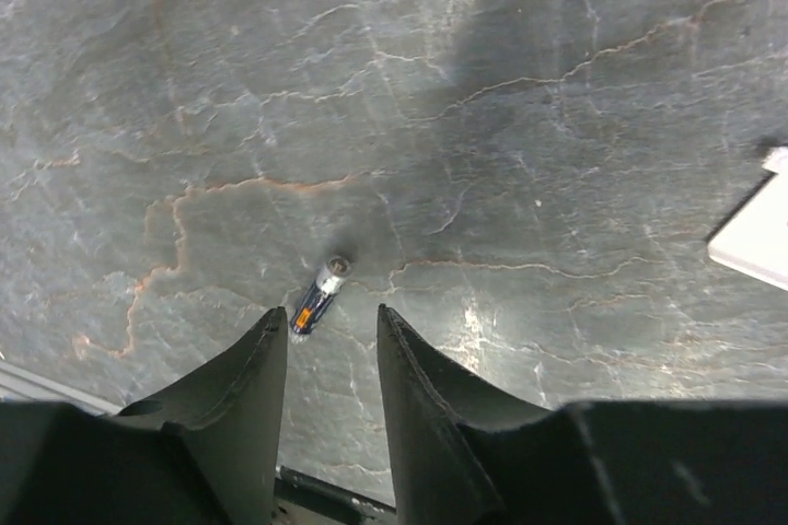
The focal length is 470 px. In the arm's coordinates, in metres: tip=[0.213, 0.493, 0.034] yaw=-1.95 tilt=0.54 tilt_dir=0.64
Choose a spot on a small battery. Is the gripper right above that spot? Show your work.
Small battery: pixel (320, 294)
Spot straight below the gripper: (359, 281)
Gap right in the picture: about -0.012 m
Gap up in the picture: about -0.005 m
Picture right, in the arm's axes = (cos(yaw), sin(yaw)) = (cos(-1.95), sin(-1.95)) = (-0.370, -0.929)
Picture up, in the arm's axes = (-sin(yaw), cos(yaw)) = (0.929, -0.370)
Move = gap right * picture right + gap up * picture up = -0.012 * (-0.370, -0.929) + (-0.005) * (0.929, -0.370) = (0.000, 0.013) m
New position = tip + move = (0.213, 0.493) + (0.000, 0.013) = (0.213, 0.506) m
Length of the move = sqrt(0.000^2 + 0.013^2) = 0.013 m
Lined up (within 0.02 m)? 0.013 < 0.02, so yes
